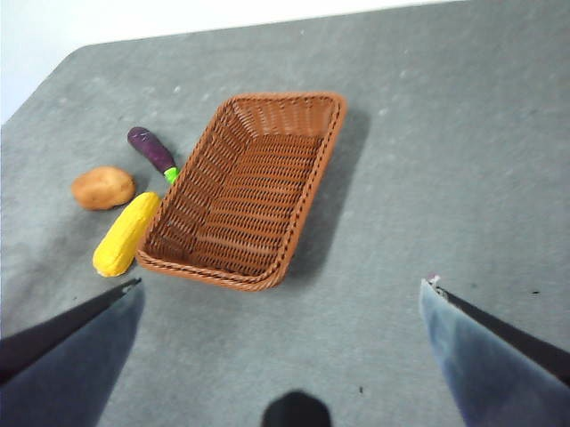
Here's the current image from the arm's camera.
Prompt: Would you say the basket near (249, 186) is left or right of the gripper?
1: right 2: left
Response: 2

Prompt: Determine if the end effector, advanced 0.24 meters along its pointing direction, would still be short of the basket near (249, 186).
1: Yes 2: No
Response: 1

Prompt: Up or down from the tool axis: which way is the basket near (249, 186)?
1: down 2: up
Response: 1

